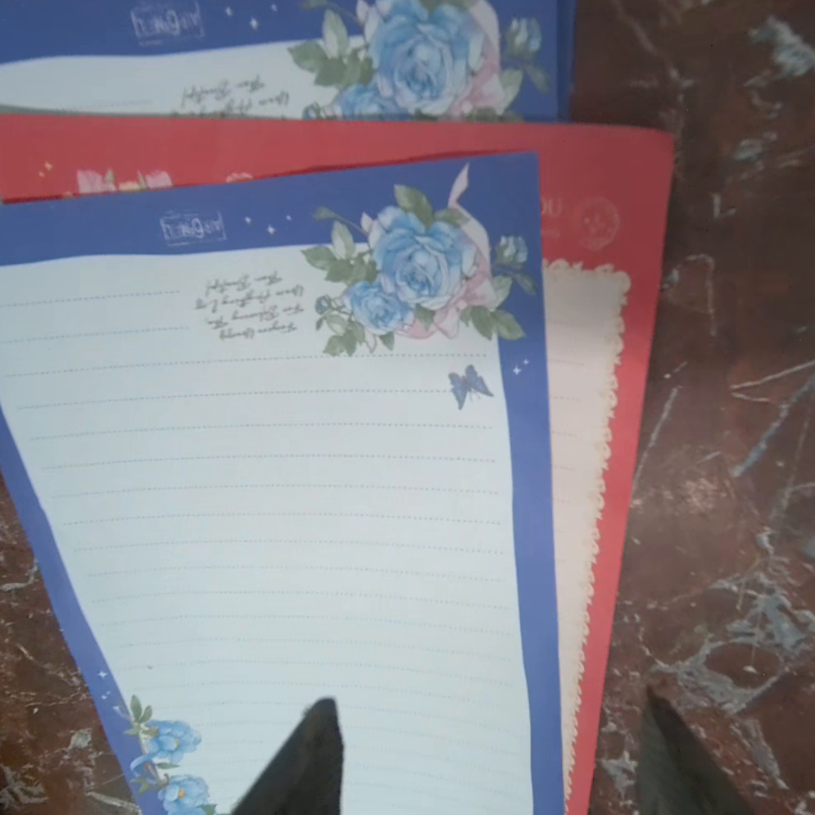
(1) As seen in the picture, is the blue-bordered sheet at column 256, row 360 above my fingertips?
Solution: yes
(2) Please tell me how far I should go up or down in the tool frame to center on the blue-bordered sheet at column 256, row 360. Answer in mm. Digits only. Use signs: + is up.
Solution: +32
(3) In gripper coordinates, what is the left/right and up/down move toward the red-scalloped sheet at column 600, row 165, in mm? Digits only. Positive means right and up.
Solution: +24, +79
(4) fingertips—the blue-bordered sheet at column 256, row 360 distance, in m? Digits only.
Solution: 0.107
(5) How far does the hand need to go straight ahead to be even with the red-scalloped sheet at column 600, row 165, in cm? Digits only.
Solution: 6.6
